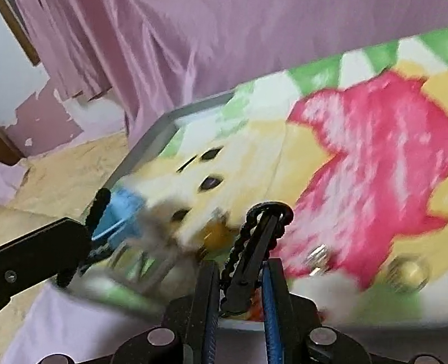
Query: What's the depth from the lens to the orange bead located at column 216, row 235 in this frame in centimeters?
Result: 21.5 cm, roughly.
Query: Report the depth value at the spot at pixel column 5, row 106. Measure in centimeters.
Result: It's 195.1 cm away.
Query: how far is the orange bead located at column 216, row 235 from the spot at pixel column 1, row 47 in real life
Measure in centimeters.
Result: Roughly 203.9 cm.
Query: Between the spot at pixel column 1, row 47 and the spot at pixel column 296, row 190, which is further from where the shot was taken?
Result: It would be the spot at pixel column 1, row 47.
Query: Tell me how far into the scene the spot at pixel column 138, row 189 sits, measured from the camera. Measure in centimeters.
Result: The depth is 34.9 cm.
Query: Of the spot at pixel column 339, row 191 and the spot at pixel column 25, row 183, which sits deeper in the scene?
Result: The spot at pixel column 25, row 183, by depth.
